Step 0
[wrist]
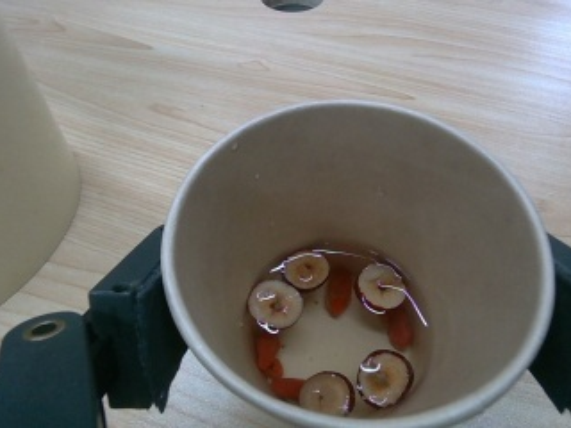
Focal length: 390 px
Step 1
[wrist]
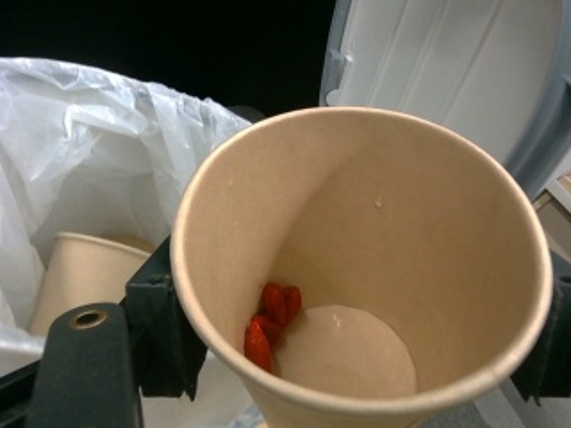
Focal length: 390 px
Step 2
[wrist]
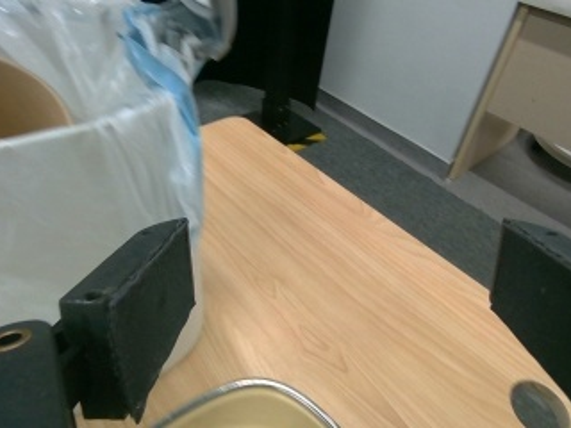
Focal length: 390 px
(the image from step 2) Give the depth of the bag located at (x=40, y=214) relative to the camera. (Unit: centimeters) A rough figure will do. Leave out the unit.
16
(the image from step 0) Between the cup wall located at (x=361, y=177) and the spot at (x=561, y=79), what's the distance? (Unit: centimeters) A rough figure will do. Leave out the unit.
22
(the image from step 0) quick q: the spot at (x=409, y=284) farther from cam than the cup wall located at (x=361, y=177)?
yes
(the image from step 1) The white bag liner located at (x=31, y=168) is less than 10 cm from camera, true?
no
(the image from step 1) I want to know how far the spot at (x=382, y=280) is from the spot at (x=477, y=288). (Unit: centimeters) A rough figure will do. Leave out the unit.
6
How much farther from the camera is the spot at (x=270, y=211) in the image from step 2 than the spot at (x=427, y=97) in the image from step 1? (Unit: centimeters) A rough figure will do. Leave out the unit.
31
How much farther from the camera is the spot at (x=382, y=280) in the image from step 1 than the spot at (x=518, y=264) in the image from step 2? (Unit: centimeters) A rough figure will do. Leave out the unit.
6
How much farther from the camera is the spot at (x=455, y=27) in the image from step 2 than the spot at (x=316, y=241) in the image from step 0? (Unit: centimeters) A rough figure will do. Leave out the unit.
119
